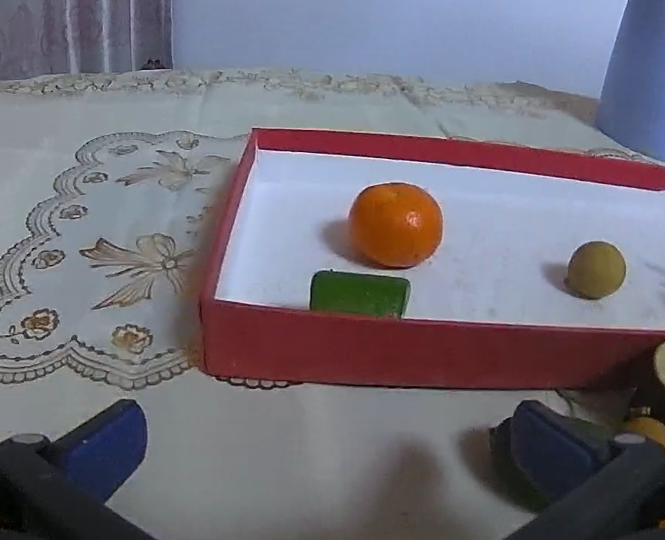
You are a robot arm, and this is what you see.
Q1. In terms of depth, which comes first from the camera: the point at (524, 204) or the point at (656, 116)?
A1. Looks like the point at (524, 204).

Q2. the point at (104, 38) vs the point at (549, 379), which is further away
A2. The point at (104, 38), it's more distant.

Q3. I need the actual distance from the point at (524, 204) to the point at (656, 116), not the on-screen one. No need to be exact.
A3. That's roughly 11 inches.

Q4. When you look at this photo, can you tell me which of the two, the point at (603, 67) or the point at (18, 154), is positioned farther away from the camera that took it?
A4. The point at (603, 67) sits farther back.

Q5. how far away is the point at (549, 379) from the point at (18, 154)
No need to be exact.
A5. Approximately 15 inches.

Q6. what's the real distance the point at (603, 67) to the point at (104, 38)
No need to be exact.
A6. Best guess: 42 inches.

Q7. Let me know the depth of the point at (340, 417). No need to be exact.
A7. It's about 8 inches away.

